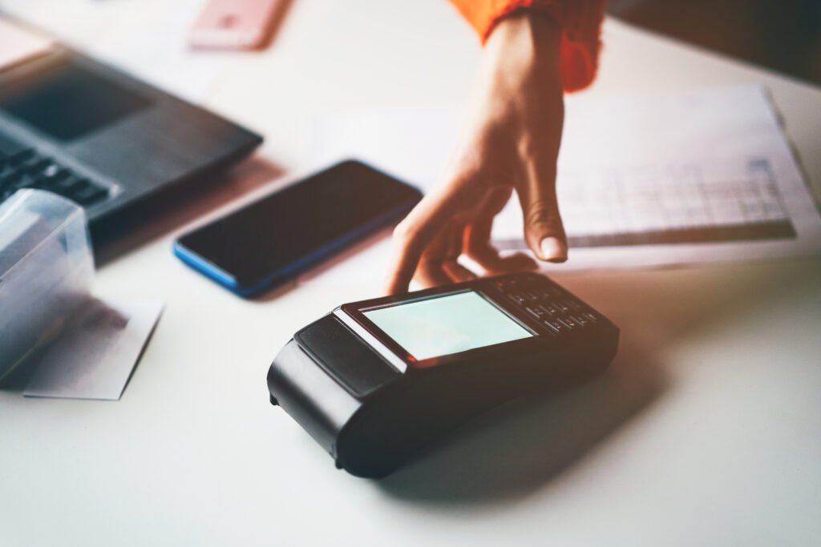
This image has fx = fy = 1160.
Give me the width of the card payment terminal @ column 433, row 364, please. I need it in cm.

6.4 cm

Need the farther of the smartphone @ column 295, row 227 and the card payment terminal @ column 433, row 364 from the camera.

the smartphone

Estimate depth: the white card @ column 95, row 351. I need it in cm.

58.6 cm

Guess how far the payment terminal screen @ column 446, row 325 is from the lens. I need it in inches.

21.4 in

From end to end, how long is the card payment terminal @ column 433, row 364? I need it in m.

0.155 m

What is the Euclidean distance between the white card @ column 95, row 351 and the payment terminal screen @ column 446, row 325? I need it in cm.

18.2 cm

